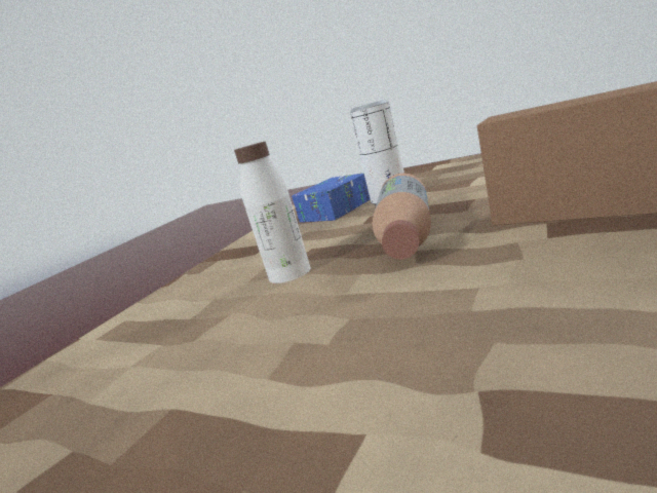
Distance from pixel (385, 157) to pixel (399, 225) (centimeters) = 24.1 cm
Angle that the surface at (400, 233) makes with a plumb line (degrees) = 0°
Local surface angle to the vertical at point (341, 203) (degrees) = 0°
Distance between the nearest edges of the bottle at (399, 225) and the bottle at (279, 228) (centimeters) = 7.0 cm
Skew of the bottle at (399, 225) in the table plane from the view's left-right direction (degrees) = 80°
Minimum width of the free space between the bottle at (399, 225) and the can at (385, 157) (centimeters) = 7.8 cm
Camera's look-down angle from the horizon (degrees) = 17°
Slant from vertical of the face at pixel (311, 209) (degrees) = 0°
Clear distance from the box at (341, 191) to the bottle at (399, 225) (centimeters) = 9.3 cm
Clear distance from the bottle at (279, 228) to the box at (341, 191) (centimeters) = 15.1 cm
